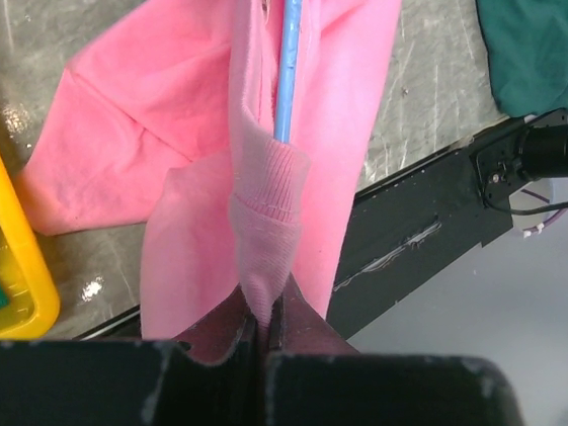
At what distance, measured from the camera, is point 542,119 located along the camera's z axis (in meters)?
0.50

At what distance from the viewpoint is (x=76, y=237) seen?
0.898ft

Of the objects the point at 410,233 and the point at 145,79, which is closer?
the point at 145,79

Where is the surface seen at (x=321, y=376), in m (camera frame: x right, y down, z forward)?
(0.003, 0.013, 0.032)

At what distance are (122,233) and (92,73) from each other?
0.357 ft

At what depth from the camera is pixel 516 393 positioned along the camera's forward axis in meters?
0.53

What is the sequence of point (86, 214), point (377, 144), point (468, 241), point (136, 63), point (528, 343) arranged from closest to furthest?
point (136, 63), point (86, 214), point (377, 144), point (468, 241), point (528, 343)

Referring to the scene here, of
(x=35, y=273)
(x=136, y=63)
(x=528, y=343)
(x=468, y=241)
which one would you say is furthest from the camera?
(x=528, y=343)

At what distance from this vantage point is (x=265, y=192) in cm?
9.4

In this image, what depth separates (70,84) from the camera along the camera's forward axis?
25.0 centimetres

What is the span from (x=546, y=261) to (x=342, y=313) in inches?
14.05

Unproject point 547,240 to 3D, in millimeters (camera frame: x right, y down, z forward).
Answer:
(370, 38, 545)

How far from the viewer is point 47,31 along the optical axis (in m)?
0.26

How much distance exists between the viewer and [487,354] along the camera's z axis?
49.4 cm

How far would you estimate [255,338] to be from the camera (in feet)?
0.28

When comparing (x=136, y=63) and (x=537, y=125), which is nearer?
(x=136, y=63)

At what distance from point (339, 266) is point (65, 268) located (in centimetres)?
23.0

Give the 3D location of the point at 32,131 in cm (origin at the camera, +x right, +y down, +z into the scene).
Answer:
(-16.3, -5.3, 26.0)

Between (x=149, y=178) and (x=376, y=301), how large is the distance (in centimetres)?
25.1

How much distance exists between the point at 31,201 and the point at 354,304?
28.3 cm

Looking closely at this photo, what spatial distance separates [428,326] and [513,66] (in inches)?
12.48

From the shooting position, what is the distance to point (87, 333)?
0.28 metres
